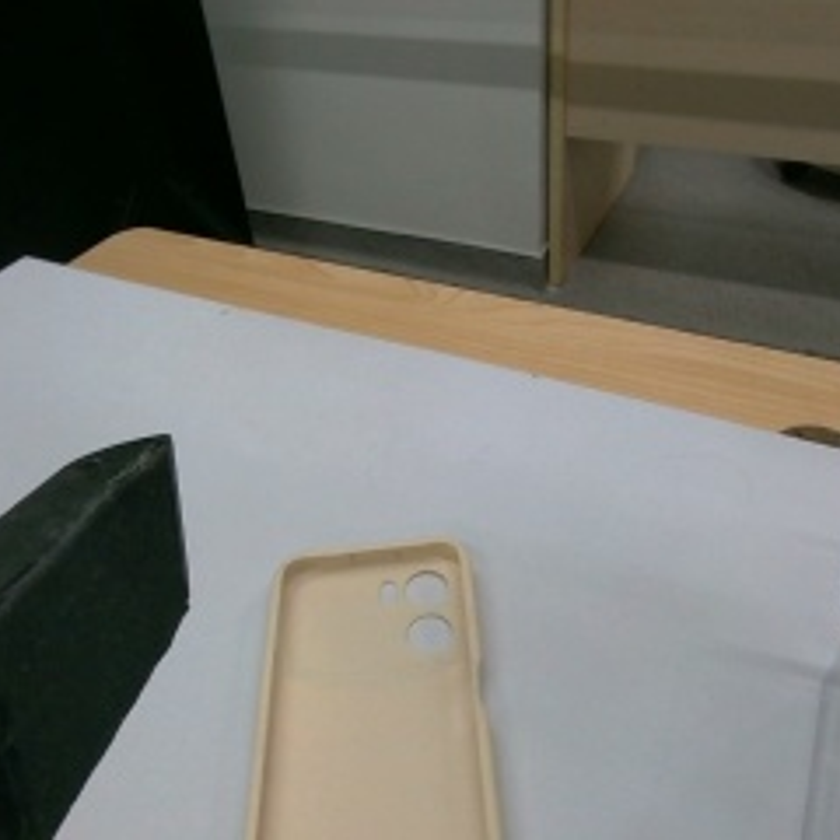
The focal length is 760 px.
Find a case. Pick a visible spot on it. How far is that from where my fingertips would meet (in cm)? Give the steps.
Where the fingertips would meet: pixel (506, 463), depth ≈ 11.2 cm
Case: pixel (379, 712), depth ≈ 27.2 cm
Ahead = object depth − fingertip depth = 27.2 − 11.2 = 16.0 cm
Right of the fingertips ≈ -3.3 cm
Down from the fingertips ≈ 9.9 cm
Straight-line distance = √(ahead² + right² + down²) = √(16.0² + (-3.3)² + 9.9²) = 19.1 cm
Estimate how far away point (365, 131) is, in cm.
159.1
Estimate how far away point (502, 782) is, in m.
0.250
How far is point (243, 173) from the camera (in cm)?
181.8
